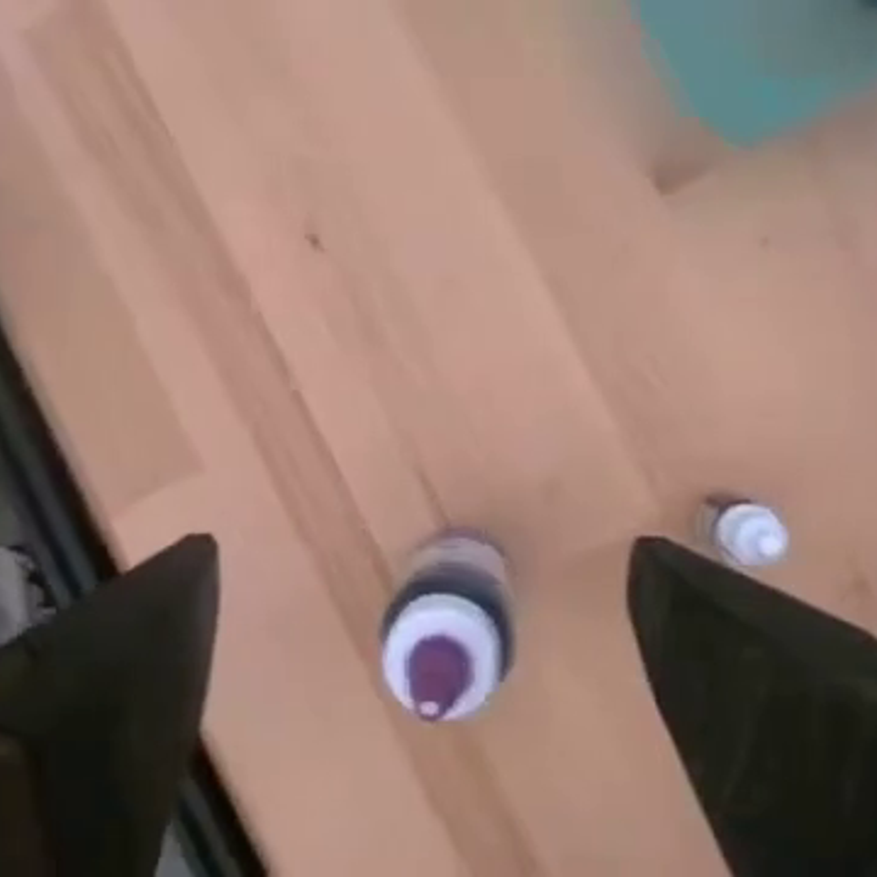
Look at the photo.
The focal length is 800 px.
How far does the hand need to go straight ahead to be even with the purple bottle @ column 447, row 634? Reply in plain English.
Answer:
Projected onto the approach axis, the distance from the fingertips to the purple bottle @ column 447, row 634 comes to 0.063m.
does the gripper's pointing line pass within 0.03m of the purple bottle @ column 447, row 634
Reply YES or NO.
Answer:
NO
